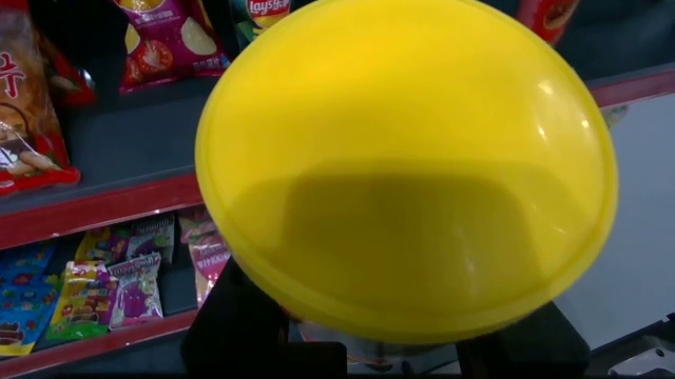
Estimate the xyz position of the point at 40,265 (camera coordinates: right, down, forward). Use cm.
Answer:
(-66.0, 15.7, 74.1)

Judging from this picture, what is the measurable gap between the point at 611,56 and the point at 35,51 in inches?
32.03

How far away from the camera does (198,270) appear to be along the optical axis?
2.393 ft

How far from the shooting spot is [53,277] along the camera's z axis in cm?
73.6

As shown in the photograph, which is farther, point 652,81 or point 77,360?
point 77,360

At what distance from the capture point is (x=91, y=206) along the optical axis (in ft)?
1.239

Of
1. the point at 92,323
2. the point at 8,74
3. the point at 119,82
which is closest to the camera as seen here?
the point at 8,74

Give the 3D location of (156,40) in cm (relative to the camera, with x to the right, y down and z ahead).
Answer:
(-24.4, -20.4, 44.9)

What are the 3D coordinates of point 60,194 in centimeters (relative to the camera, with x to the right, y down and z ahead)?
(-31.1, 0.0, 37.5)

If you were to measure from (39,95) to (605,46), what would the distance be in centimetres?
81.2

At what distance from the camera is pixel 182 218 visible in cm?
82.1

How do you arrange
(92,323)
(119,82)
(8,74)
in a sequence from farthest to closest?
(92,323)
(119,82)
(8,74)

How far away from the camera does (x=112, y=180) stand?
0.385m

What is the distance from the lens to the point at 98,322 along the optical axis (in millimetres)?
681

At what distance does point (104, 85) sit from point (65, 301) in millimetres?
489

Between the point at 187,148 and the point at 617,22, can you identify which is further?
the point at 617,22

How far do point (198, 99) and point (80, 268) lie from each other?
0.534 metres

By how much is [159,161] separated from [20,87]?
168 millimetres

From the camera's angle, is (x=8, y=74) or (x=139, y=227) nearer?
(x=8, y=74)

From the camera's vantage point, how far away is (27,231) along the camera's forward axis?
378 mm

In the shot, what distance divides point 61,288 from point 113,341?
0.171 metres

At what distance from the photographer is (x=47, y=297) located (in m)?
0.716

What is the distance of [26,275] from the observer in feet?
2.413
